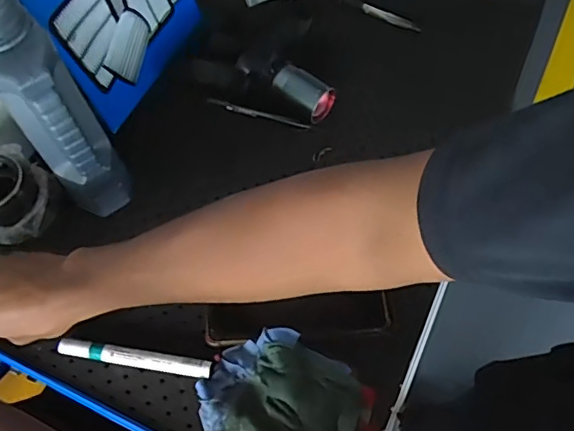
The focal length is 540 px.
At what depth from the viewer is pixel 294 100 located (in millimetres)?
615

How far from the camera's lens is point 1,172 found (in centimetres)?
53.9

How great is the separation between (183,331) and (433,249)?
11.83 inches

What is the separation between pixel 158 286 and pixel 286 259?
4.38 inches

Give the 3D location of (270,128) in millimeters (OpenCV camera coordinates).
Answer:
(-19, -100, 630)

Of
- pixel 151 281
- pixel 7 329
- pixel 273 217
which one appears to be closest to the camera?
pixel 273 217

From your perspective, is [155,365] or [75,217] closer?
[155,365]

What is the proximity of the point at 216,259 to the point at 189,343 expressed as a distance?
0.522 feet

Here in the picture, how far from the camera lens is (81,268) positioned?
0.43m

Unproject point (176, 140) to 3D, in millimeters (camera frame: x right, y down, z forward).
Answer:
(-127, -87, 629)

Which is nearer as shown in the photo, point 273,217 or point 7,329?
point 273,217

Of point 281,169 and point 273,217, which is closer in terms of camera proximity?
point 273,217

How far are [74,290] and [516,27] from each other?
0.61 meters

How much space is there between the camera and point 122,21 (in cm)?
59.0

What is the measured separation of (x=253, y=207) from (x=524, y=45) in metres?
0.49

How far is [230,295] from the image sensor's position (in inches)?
15.63

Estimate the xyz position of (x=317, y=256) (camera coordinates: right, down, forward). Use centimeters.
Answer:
(2.0, 2.6, 34.8)

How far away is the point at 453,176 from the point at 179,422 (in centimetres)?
34.2

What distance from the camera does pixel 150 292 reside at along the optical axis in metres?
0.42

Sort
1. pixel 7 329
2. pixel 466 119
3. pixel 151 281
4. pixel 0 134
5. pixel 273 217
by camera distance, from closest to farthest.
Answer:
pixel 273 217
pixel 151 281
pixel 7 329
pixel 0 134
pixel 466 119

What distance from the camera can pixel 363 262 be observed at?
338mm

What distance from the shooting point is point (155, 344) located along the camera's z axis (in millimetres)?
499

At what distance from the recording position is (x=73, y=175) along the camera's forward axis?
0.52 metres
